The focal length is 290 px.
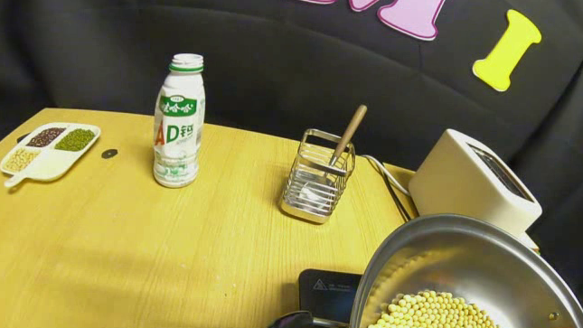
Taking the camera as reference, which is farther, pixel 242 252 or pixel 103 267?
pixel 242 252

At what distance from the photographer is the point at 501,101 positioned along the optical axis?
669 millimetres

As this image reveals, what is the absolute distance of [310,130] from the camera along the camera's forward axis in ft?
1.414

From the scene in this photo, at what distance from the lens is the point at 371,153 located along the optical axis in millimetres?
738

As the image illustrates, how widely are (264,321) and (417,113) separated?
2.145ft

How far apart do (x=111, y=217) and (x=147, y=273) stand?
0.109 m

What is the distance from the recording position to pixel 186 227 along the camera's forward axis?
0.340 m

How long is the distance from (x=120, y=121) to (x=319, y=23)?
18.39 inches

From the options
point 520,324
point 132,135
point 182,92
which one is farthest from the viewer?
point 132,135

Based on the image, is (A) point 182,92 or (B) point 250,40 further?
(B) point 250,40

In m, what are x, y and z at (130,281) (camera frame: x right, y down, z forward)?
(-0.173, 0.129, 0.246)

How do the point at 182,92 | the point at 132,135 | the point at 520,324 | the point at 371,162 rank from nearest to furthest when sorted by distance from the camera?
the point at 520,324 → the point at 182,92 → the point at 132,135 → the point at 371,162

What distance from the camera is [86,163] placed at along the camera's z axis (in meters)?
0.393

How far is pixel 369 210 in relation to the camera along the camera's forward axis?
0.473 metres

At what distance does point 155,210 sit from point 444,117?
71.6 centimetres

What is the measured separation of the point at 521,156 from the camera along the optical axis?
2.527 feet

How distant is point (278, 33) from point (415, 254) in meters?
0.546

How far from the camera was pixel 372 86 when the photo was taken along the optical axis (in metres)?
0.645

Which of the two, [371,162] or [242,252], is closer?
[242,252]

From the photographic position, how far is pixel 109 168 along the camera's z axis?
0.397 metres

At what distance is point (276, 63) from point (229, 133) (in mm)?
199

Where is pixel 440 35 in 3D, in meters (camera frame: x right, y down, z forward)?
(0.340, -0.376, 0.570)

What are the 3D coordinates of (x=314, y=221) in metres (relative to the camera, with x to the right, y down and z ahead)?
(0.033, 0.094, 0.408)
